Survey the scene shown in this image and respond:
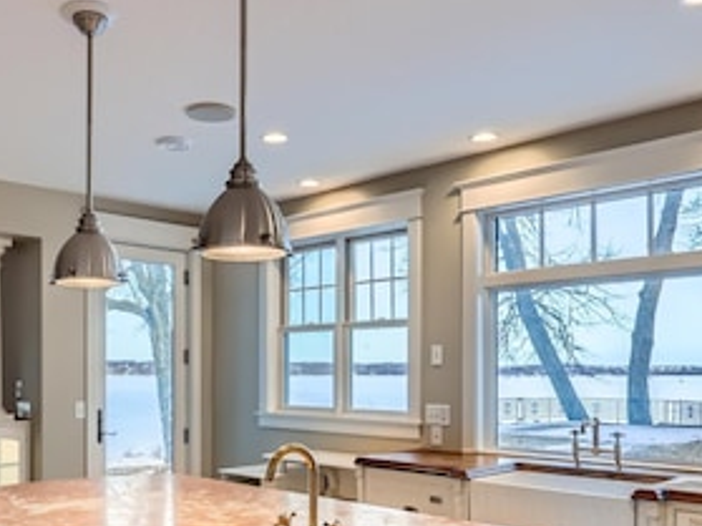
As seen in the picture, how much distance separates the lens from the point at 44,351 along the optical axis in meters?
4.65

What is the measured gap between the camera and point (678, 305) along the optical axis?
384cm

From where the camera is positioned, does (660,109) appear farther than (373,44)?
Yes

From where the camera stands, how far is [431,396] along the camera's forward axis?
14.7 feet

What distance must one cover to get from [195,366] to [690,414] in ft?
10.8

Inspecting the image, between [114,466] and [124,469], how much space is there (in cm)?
10

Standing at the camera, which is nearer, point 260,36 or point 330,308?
point 260,36

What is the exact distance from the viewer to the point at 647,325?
3913 millimetres

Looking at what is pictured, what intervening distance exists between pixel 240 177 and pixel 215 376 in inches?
152

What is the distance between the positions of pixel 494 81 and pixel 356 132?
2.73ft

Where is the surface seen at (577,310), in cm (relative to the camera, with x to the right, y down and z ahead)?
(116, 27, 416)

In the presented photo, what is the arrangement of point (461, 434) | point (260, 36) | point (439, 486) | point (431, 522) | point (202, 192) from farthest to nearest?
1. point (202, 192)
2. point (461, 434)
3. point (439, 486)
4. point (260, 36)
5. point (431, 522)

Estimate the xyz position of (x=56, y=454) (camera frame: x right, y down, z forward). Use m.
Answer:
(-1.92, 1.24, 4.63)

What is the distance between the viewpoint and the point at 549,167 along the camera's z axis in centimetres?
415

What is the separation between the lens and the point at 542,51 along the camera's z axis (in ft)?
10.4

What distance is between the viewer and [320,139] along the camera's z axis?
13.6 feet

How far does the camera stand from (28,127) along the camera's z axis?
370 centimetres

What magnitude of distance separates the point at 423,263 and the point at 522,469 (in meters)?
1.41

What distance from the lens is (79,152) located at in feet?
13.6

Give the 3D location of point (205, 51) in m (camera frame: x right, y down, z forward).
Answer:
(-0.57, -0.79, 2.98)

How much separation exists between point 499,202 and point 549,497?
166 centimetres

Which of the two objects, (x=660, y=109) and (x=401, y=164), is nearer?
(x=660, y=109)

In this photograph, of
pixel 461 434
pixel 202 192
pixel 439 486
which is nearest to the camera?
pixel 439 486
